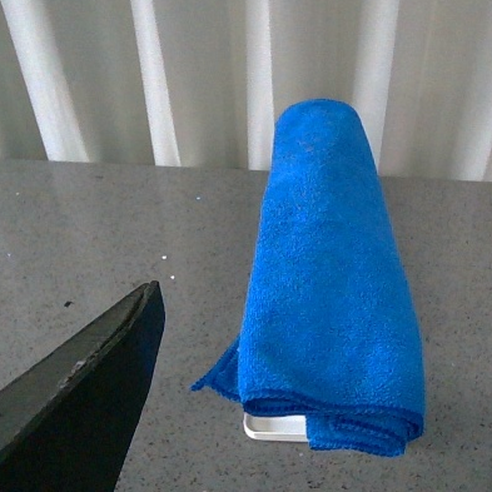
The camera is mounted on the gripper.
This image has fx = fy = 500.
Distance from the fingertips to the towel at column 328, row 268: 250 millimeters.
